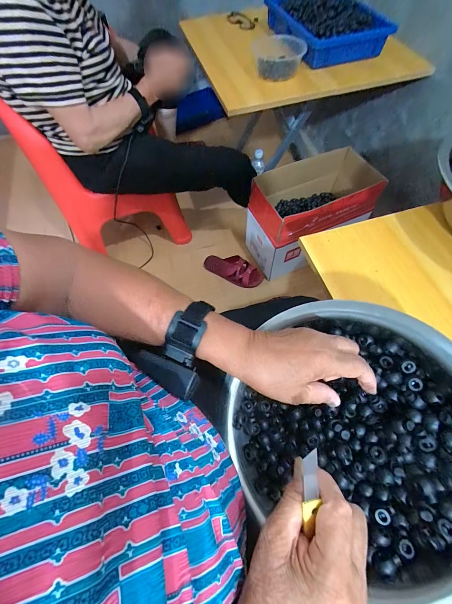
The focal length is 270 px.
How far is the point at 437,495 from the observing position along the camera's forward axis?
25.4 cm

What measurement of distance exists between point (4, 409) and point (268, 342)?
211 millimetres

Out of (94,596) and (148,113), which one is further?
(148,113)

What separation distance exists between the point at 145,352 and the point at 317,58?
3.017 ft

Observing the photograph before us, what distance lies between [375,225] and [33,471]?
544mm

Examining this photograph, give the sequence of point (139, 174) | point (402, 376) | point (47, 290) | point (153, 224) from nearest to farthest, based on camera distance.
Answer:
point (47, 290), point (402, 376), point (139, 174), point (153, 224)

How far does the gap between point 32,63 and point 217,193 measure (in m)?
0.711

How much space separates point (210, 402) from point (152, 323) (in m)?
0.160

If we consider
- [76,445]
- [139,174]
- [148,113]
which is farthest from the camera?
[139,174]

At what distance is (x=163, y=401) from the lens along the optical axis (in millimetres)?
278

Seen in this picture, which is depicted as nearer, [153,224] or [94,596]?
[94,596]

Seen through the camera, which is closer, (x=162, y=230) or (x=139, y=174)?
(x=139, y=174)

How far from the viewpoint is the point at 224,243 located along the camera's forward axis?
1109mm

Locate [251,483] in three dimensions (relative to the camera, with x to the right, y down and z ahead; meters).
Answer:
(0.032, 0.228, 0.338)

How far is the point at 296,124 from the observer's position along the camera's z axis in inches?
37.53

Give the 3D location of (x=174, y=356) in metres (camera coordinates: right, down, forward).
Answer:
(-0.055, 0.058, 0.285)

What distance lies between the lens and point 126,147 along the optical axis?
735mm

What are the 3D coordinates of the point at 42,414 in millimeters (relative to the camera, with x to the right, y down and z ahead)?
(-103, 63, 152)

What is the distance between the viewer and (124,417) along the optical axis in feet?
0.644

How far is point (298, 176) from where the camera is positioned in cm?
93.2

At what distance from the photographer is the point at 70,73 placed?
56.9 cm

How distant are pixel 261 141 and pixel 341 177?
2.155 feet

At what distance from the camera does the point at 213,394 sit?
37.2 centimetres
